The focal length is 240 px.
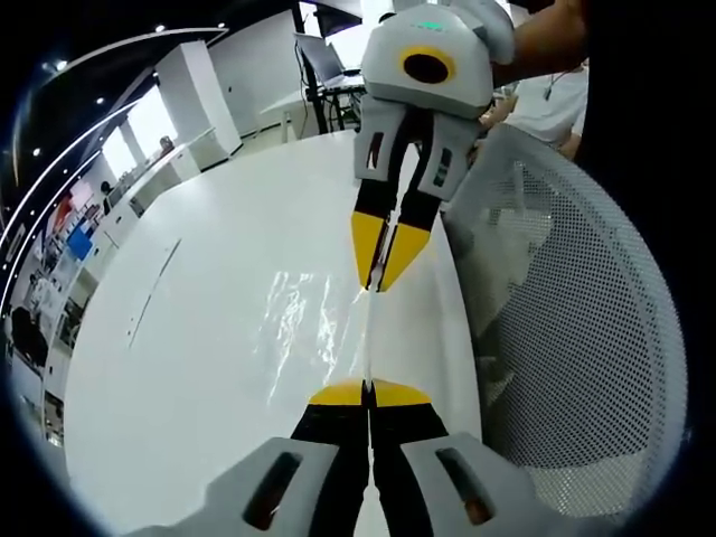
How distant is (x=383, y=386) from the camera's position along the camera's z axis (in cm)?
9.3

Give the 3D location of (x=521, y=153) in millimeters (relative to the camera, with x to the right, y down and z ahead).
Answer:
(174, -125, 193)

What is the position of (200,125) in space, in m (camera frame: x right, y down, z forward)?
(-2.737, -2.397, 2.727)

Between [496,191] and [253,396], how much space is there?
0.365 metres

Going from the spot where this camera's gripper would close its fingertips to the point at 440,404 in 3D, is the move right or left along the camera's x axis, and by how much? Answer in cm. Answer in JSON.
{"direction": "right", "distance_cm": 7.3}

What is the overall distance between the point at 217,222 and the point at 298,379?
421 millimetres

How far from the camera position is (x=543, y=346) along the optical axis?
6.26 inches

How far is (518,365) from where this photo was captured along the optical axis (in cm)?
18.1

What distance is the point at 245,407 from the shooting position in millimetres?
204

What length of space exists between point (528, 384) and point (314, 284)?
0.271m

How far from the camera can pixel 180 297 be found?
1.085 feet

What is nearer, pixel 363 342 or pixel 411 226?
pixel 411 226

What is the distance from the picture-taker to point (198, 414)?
198 millimetres

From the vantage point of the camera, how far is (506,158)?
0.217 metres

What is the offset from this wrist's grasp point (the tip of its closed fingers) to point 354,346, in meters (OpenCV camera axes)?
(-0.007, 0.031, 0.113)

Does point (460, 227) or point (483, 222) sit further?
point (460, 227)

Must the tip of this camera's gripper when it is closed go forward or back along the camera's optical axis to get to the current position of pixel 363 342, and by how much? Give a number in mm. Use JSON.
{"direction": "forward", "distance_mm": 114}

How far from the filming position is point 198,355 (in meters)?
0.253

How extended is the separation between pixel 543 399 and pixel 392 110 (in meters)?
0.260

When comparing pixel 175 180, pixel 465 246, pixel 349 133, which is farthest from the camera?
pixel 175 180

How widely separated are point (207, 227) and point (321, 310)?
0.392 m

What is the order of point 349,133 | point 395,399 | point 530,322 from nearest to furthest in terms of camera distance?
point 395,399 → point 530,322 → point 349,133

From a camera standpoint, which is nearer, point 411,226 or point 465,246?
point 411,226

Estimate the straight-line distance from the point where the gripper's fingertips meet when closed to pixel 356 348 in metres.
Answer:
0.116

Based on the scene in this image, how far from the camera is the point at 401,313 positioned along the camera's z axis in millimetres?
252

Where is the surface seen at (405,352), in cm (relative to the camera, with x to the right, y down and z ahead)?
(4.2, 8.5, 22.3)

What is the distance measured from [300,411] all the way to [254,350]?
9.5cm
